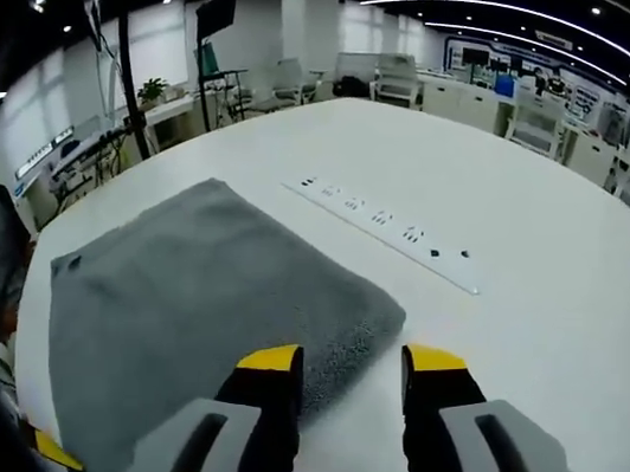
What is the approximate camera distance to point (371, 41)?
4.244m

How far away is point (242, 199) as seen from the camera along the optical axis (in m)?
0.340

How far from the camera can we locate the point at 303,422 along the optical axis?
0.129m

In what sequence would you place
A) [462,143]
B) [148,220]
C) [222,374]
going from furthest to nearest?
[462,143]
[148,220]
[222,374]

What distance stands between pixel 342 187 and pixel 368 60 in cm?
259.5

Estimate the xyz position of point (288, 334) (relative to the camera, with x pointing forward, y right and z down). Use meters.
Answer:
(0.181, -0.022, 0.075)

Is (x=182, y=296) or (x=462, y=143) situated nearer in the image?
(x=182, y=296)

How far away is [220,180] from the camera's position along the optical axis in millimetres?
395

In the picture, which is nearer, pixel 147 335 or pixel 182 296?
pixel 147 335

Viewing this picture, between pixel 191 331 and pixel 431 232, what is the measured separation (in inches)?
10.34

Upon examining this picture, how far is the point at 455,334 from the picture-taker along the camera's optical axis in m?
0.164

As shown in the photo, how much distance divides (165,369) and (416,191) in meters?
0.358

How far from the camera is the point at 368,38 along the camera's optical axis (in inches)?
164.20

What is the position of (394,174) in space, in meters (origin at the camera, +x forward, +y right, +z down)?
(0.366, 0.122, -0.096)

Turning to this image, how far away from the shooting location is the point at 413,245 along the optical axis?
24.5cm

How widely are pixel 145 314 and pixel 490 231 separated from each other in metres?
0.395

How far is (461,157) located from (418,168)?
12.5 cm

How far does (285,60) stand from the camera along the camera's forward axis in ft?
8.970

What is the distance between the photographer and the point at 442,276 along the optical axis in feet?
0.691

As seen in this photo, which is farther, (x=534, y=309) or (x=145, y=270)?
(x=145, y=270)

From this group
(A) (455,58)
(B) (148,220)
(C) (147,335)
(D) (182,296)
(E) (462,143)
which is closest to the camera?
(C) (147,335)

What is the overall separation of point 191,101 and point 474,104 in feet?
8.048

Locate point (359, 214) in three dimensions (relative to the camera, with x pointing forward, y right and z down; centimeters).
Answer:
(29.1, 5.2, -2.5)
